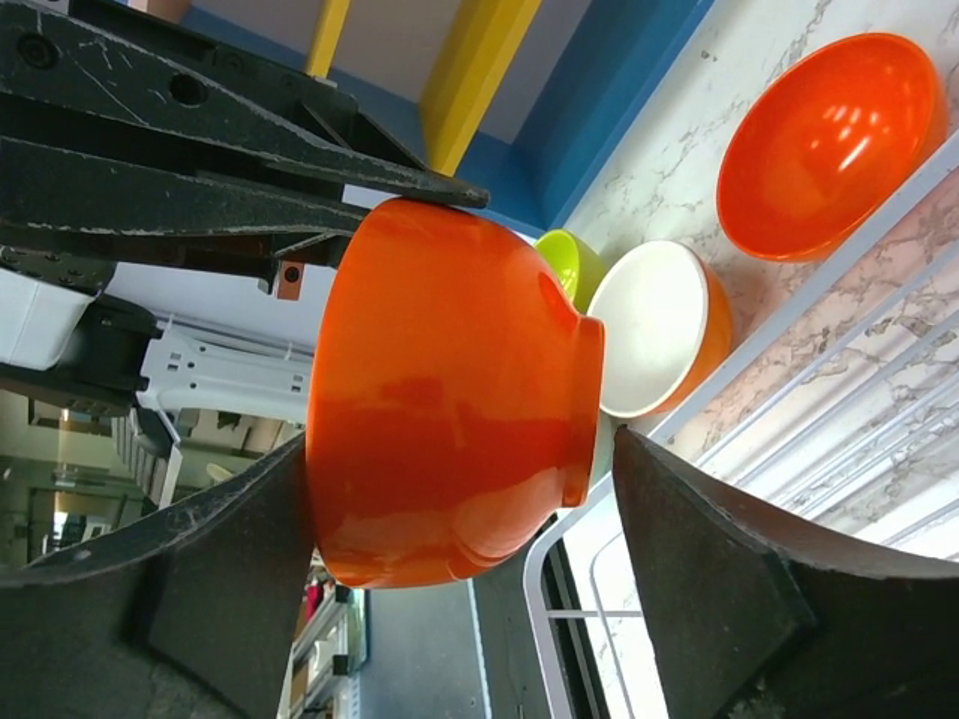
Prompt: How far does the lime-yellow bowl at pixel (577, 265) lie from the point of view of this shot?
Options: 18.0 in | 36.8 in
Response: 18.0 in

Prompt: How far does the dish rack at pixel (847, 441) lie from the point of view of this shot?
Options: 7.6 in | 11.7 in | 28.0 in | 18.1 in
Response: 11.7 in

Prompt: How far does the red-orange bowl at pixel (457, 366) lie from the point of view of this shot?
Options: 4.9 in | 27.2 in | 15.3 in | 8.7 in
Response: 4.9 in

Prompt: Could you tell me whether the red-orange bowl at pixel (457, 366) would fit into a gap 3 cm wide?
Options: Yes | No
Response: No

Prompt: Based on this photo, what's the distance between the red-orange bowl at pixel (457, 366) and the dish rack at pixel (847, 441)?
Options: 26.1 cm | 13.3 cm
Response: 26.1 cm

